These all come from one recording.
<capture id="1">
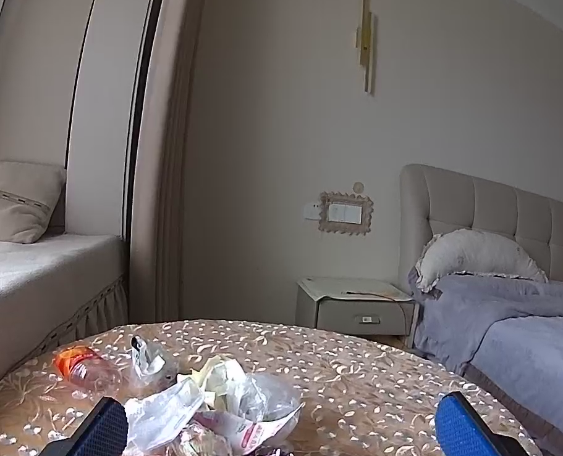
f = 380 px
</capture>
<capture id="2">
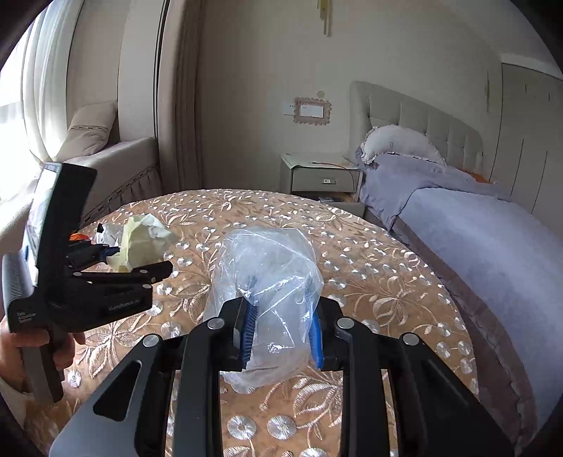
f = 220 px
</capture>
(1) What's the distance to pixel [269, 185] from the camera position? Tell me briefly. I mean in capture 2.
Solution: Around 1.62 m.
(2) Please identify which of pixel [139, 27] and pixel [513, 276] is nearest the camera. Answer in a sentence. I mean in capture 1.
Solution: I'd say pixel [139, 27].
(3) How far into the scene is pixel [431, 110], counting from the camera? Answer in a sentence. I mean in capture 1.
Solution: It's roughly 1.90 m from the lens.
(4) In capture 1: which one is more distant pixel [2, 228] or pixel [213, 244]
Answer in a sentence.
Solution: My answer is pixel [213, 244].
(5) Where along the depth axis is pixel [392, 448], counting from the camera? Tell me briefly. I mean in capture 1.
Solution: Approximately 0.38 m.
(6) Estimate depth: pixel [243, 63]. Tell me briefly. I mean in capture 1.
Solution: 1.74 m, roughly.
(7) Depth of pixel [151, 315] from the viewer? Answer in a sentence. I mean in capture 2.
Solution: Its depth is about 0.22 m.
